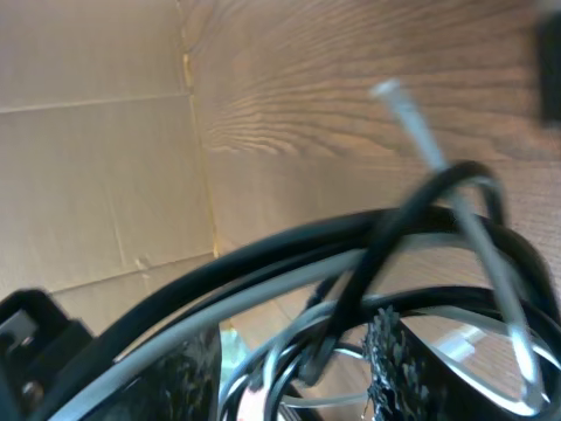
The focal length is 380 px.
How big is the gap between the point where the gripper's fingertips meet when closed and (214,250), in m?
0.865

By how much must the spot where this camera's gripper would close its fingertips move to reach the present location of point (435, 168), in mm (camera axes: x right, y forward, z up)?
(102, 155, 62)

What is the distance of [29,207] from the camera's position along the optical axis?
0.770m

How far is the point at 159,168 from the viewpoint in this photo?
0.858m

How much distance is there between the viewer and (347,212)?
1.176ft

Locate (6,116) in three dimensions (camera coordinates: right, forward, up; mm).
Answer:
(-527, 728, 181)

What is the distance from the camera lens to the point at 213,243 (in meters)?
0.938

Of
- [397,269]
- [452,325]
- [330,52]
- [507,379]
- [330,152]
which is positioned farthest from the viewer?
[330,152]

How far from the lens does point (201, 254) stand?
931mm

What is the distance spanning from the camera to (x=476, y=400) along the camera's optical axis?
0.177ft

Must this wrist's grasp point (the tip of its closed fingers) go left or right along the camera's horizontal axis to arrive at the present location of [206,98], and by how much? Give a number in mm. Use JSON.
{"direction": "left", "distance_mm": 148}

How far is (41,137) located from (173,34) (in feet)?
1.141

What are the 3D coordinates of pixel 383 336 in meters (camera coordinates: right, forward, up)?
(0.024, 0.088, -0.029)

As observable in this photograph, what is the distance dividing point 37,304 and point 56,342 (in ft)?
0.054

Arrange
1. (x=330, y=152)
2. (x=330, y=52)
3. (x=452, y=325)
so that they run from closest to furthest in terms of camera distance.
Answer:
(x=452, y=325), (x=330, y=52), (x=330, y=152)

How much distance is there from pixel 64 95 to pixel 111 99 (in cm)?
8.6

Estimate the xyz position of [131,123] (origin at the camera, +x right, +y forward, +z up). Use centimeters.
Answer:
(-32.1, 81.8, 18.8)

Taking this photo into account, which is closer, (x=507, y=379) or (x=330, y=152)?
(x=507, y=379)

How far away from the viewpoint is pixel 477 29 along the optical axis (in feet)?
0.662

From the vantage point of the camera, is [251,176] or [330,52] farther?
[251,176]

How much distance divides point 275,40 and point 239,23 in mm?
123

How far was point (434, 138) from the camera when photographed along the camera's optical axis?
9.64 inches

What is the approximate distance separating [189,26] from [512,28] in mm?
705

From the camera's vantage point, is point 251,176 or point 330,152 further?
point 251,176

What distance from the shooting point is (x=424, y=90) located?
0.797ft

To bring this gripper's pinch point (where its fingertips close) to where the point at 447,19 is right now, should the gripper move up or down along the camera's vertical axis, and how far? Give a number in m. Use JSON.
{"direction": "up", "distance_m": 0.145}

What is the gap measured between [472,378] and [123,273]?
79.0cm
